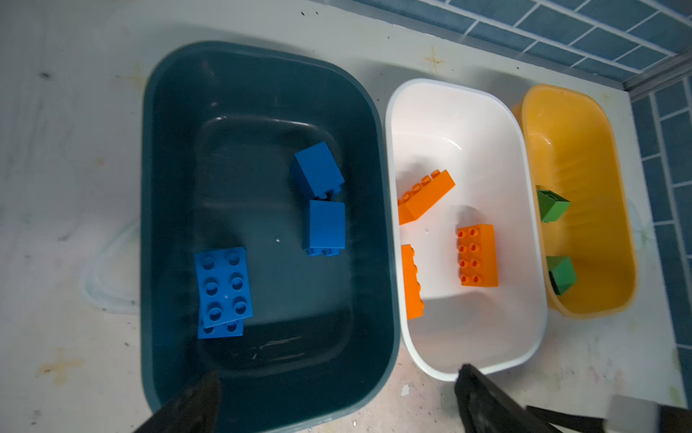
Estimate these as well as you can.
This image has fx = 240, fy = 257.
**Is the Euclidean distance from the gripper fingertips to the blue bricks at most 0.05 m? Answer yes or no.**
No

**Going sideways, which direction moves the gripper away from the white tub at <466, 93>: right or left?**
Left

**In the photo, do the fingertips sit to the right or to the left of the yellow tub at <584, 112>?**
Left

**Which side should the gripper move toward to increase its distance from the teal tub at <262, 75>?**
Right

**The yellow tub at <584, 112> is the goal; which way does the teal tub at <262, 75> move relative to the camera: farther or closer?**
Farther

